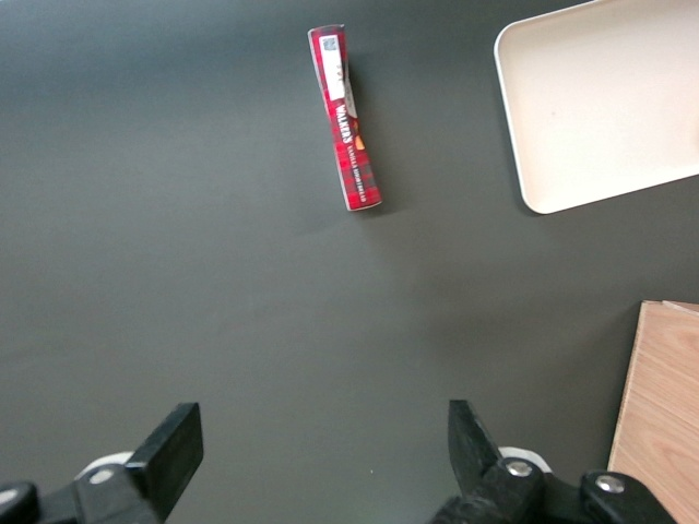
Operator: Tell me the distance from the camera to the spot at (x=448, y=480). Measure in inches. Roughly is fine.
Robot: 27 inches
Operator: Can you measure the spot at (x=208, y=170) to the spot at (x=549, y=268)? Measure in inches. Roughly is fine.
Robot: 21 inches
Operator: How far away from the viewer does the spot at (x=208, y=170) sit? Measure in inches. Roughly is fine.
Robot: 24 inches
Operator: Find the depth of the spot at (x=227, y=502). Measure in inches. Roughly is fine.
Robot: 27 inches
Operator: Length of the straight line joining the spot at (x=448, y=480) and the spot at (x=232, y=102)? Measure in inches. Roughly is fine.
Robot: 26 inches
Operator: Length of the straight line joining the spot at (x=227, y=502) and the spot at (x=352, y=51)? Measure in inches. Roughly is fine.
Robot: 28 inches
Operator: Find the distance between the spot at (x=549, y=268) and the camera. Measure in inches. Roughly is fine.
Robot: 25 inches
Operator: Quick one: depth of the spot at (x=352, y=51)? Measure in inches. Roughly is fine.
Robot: 23 inches
